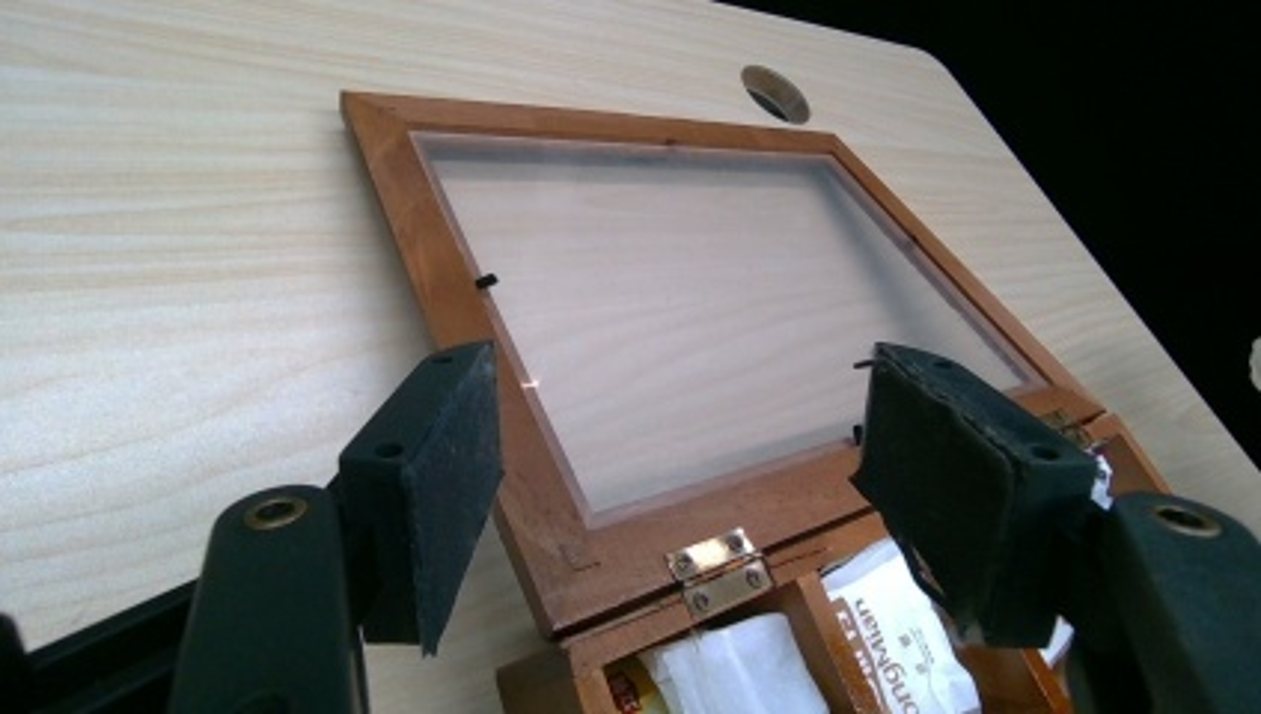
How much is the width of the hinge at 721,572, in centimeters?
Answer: around 1.6cm
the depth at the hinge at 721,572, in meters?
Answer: around 0.149m
